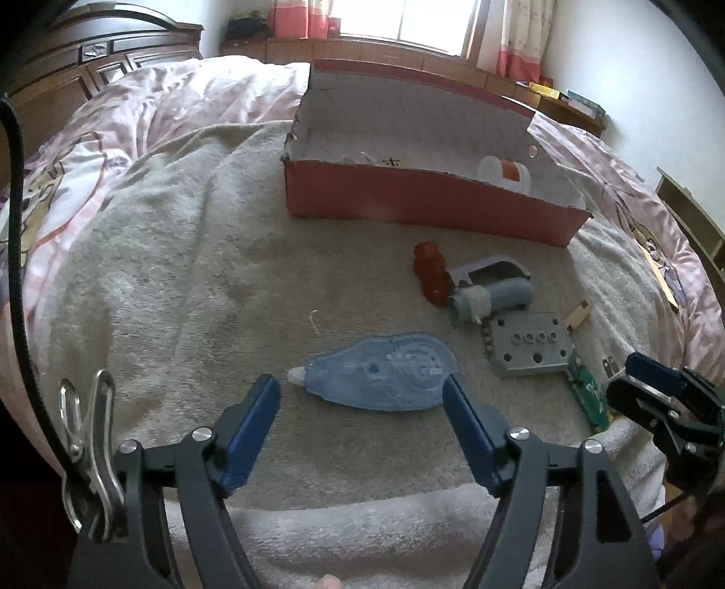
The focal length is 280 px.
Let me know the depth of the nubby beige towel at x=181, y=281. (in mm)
Close to 146 mm.

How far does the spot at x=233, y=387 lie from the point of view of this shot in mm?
Its depth is about 126 mm.

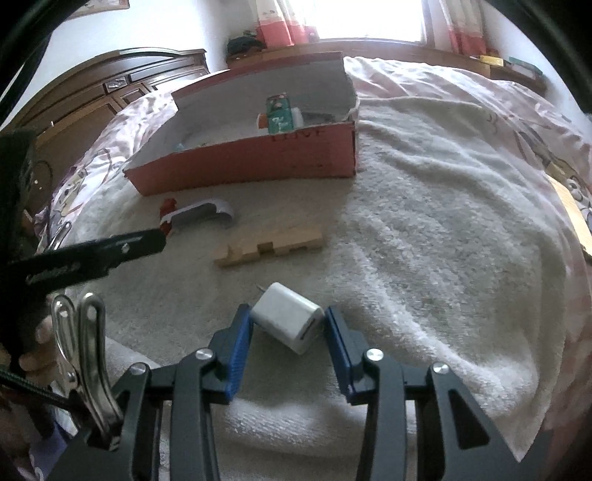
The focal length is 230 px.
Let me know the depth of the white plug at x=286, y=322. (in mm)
Close to 102 mm.

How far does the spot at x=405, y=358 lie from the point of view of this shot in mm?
Its depth is about 98 mm.

